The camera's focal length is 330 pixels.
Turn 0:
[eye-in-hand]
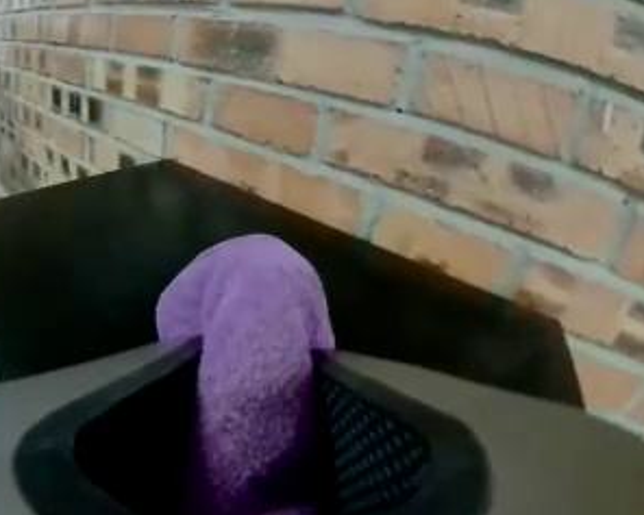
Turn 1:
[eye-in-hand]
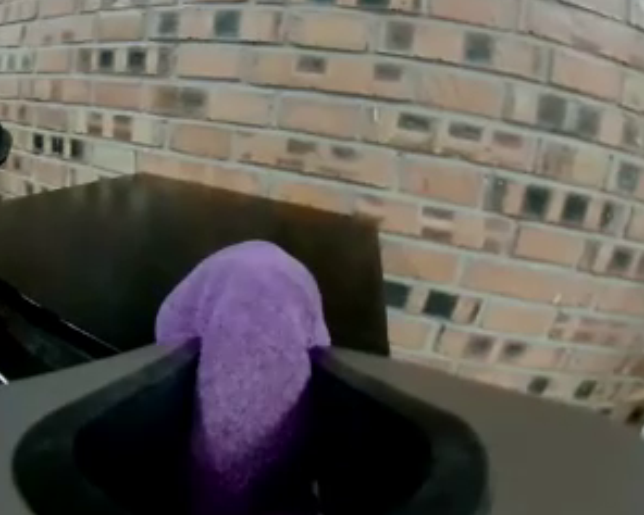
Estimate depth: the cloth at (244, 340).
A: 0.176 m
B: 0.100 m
B
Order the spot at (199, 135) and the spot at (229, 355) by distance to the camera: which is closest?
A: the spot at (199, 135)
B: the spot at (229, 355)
B
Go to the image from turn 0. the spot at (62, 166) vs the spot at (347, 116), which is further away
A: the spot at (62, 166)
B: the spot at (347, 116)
A
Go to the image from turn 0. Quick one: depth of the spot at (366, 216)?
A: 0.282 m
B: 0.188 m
A
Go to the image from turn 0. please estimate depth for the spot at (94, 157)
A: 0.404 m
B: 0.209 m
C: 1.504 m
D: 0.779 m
A
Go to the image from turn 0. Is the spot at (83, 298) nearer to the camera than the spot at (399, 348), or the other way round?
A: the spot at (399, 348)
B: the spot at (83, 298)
B
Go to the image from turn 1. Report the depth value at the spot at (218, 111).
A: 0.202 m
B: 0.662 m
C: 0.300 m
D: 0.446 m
D
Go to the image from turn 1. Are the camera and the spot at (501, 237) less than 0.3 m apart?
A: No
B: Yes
A
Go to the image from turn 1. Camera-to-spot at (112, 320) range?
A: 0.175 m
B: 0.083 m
A
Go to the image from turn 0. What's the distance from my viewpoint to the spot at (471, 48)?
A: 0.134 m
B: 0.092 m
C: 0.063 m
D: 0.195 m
D
